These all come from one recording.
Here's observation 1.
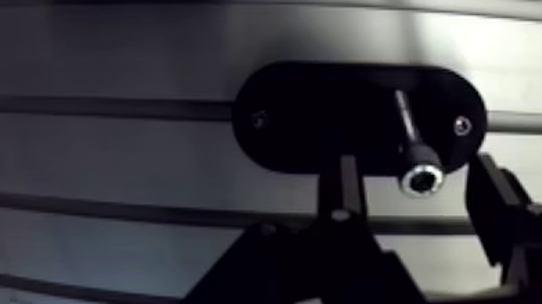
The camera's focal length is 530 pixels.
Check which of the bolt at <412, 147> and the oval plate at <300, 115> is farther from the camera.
The oval plate
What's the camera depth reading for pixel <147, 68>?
22.1 cm
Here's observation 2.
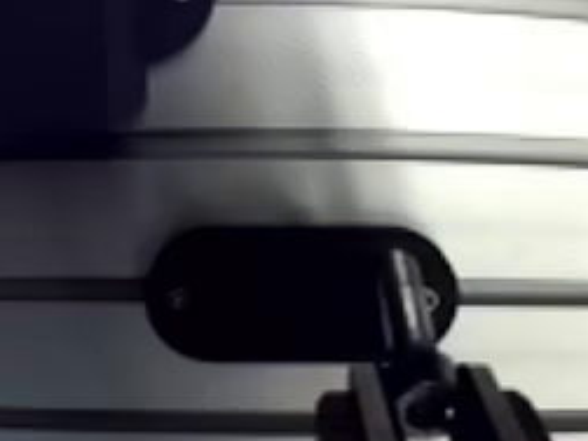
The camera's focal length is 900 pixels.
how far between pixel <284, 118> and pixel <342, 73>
2.4 cm
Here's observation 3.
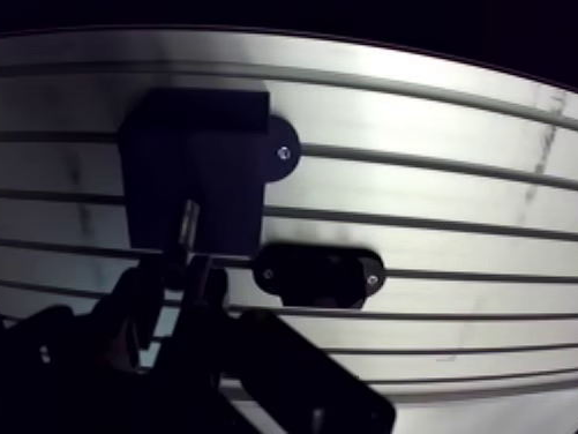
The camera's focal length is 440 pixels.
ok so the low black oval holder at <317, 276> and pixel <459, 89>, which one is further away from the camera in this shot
The low black oval holder at <317, 276>
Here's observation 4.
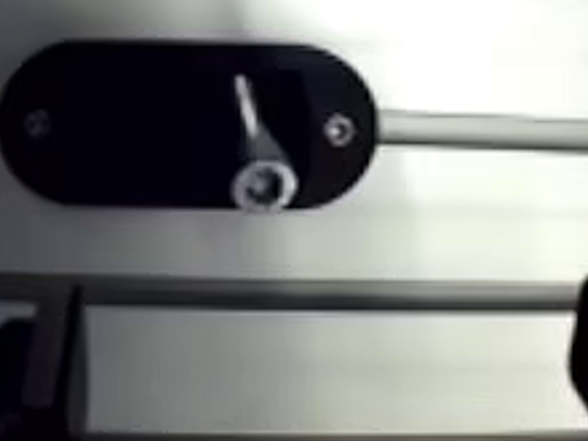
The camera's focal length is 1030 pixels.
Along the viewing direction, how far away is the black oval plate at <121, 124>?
26.9 cm
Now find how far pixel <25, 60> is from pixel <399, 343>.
13.8 cm
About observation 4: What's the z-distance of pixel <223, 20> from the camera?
28.0 cm
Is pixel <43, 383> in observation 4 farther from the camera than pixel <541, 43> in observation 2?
No
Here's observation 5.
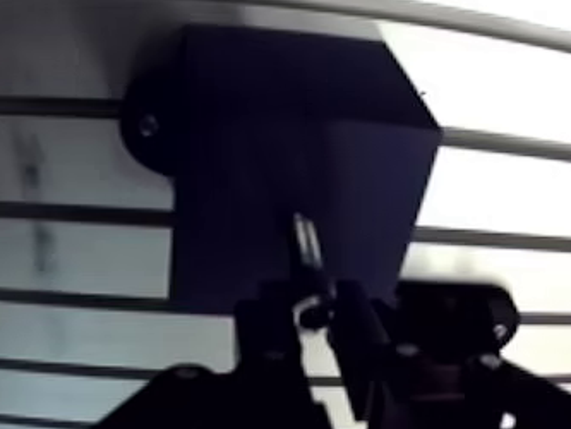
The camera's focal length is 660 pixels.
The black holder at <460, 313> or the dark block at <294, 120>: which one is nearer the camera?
The dark block
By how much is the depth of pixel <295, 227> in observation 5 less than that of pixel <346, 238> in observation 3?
14.2 cm
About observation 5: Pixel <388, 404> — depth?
13.0 cm
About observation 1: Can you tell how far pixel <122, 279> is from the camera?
25.5 cm
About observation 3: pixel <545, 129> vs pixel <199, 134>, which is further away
Pixel <545, 129>
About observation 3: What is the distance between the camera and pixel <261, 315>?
12.8 cm
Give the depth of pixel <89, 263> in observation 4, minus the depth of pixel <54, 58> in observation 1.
6.8 cm
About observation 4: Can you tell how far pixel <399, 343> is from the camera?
30.8 cm
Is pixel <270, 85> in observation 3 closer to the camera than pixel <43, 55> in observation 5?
No
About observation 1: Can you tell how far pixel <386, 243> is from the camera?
23.7 cm
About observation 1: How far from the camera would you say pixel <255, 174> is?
23.1 cm
